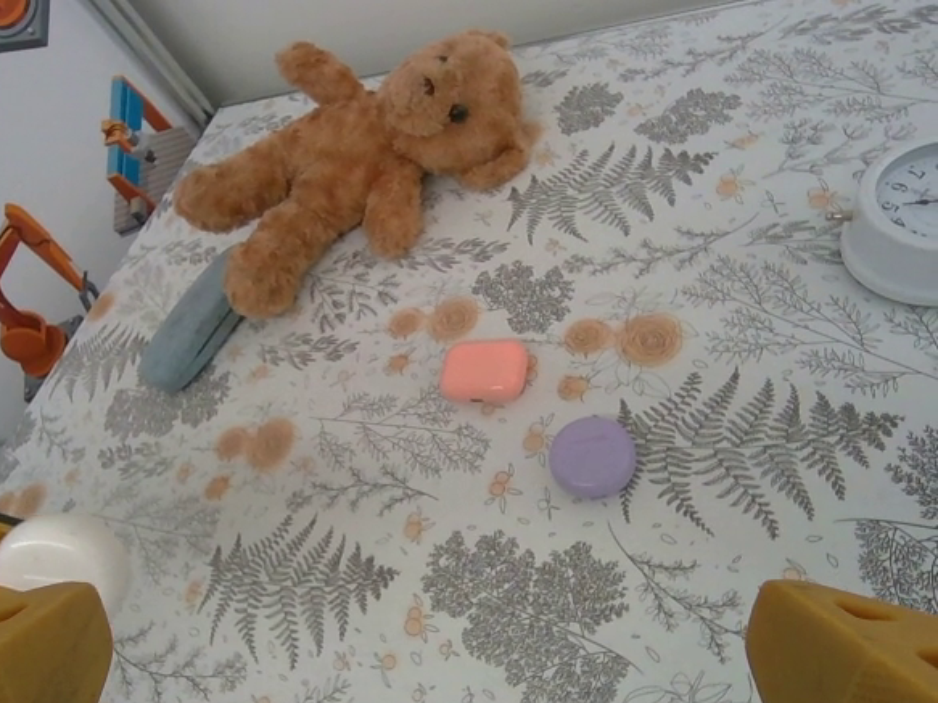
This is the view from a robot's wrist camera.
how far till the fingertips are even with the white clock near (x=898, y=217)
0.266 m.

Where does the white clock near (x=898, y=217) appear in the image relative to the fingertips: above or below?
Above.

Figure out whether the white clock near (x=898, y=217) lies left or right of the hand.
Right.

